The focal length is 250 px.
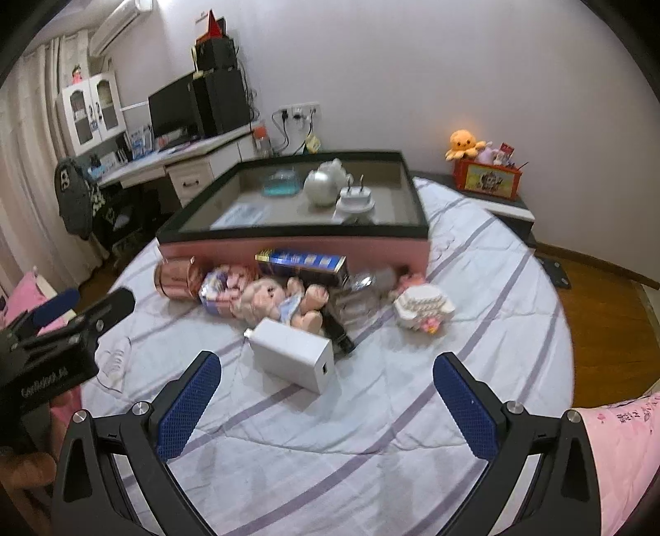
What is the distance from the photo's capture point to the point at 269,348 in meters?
0.149

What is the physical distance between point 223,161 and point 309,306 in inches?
46.36

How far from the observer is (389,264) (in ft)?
0.691

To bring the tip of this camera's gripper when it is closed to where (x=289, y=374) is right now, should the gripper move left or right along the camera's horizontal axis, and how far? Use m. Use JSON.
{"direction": "left", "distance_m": 0.024}

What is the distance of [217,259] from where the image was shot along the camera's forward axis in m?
0.239

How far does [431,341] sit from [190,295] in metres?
0.210

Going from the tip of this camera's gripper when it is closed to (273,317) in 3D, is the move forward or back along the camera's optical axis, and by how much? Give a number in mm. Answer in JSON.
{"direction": "forward", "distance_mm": 44}

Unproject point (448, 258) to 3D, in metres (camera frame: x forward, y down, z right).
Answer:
(0.238, -0.025, 0.125)

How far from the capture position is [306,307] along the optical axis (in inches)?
6.83

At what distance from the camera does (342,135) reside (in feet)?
4.038

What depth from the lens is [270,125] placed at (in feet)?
4.161

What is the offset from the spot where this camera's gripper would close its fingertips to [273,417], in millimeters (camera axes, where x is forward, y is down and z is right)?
(17, 50, -35)

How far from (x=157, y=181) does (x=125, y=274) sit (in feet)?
7.007

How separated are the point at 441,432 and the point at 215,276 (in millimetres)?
224

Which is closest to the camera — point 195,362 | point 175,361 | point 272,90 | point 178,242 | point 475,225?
point 195,362

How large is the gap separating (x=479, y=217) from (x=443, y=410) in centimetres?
26.2

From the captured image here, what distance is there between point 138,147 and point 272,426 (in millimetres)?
2438

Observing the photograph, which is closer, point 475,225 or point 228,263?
point 228,263

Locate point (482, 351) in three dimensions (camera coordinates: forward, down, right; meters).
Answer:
(0.158, 0.051, 0.117)

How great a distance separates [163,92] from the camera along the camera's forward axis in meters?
1.048

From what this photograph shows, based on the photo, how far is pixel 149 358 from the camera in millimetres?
182

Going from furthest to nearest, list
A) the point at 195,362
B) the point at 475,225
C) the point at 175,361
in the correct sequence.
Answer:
1. the point at 475,225
2. the point at 175,361
3. the point at 195,362

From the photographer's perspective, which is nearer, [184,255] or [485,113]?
[184,255]

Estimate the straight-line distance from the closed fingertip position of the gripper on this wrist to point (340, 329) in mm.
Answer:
51

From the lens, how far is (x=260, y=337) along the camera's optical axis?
0.506 ft

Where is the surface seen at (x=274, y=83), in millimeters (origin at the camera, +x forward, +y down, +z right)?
(1081, -1123, -288)

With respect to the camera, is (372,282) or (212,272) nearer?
(372,282)
